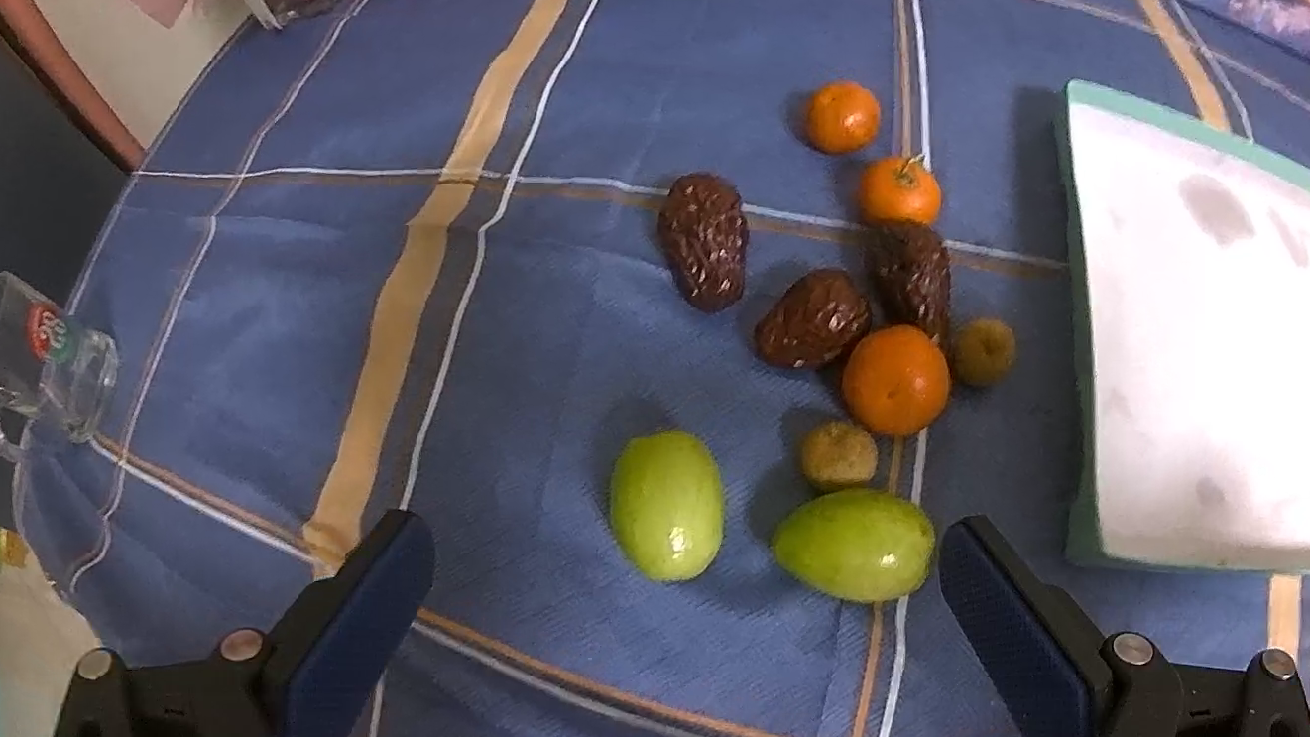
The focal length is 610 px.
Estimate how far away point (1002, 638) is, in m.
0.08
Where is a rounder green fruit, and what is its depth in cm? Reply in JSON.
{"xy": [668, 504], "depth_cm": 18.4}
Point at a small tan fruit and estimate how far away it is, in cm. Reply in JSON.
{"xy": [982, 347], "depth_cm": 20.3}
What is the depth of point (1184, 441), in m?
0.19
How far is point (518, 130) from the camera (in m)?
0.30
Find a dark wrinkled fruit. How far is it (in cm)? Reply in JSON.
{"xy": [701, 226], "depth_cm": 23.2}
